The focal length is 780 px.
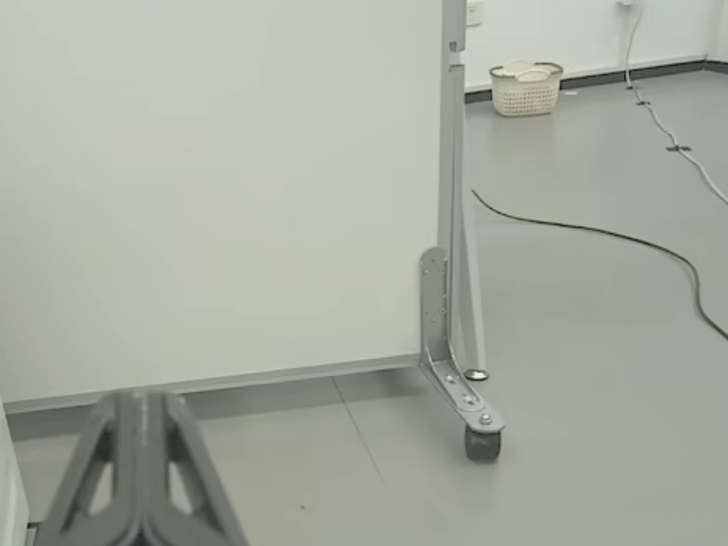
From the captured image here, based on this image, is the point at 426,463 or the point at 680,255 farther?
the point at 680,255

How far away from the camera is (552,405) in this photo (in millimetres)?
1160

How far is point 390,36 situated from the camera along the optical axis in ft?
3.206

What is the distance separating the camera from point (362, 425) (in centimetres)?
111.4

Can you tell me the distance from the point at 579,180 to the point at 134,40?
163.5 cm

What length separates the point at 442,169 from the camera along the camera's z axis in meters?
1.051

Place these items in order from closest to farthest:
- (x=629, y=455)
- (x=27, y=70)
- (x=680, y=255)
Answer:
(x=27, y=70) < (x=629, y=455) < (x=680, y=255)

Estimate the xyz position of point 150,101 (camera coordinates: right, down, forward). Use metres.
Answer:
(-0.246, -0.203, 0.914)

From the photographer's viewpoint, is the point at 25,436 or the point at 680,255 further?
the point at 680,255

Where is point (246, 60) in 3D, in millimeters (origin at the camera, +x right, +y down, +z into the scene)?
(-138, -242, 936)

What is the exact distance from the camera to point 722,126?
8.929 ft

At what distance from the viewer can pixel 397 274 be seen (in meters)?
1.085

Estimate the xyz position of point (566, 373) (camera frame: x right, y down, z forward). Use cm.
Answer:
(28.0, 15.2, 125.1)

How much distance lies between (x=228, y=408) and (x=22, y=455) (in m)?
0.327

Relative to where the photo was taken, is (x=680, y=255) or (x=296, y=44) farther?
(x=680, y=255)

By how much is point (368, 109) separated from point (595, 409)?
0.498m

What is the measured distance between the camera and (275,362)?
1074 millimetres

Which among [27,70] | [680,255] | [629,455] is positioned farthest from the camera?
[680,255]

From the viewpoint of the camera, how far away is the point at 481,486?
3.197 ft

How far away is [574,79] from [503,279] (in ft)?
7.342

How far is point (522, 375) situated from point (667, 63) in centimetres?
282.6

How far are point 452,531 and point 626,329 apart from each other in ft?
1.968

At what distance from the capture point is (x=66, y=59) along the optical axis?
0.870m
